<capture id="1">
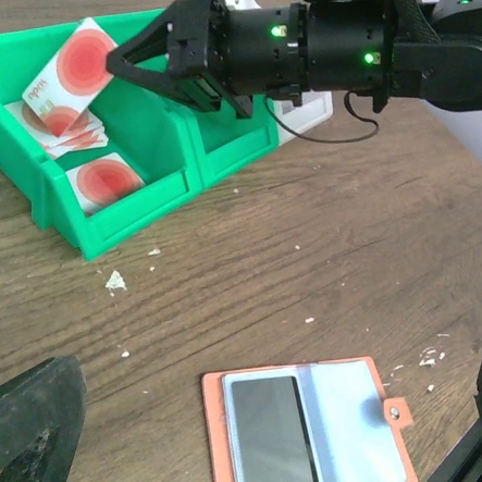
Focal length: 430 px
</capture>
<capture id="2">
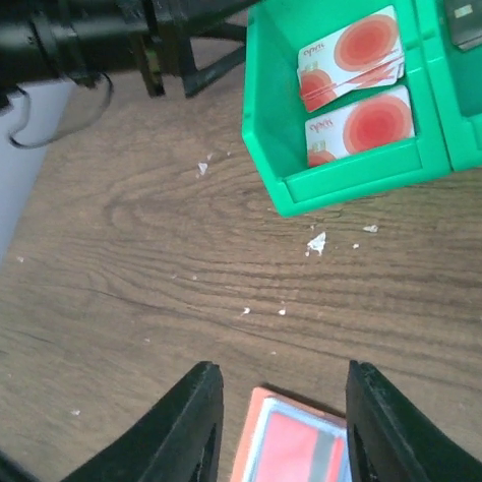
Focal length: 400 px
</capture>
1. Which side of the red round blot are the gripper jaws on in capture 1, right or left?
Right
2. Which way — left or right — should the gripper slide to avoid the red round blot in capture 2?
Left
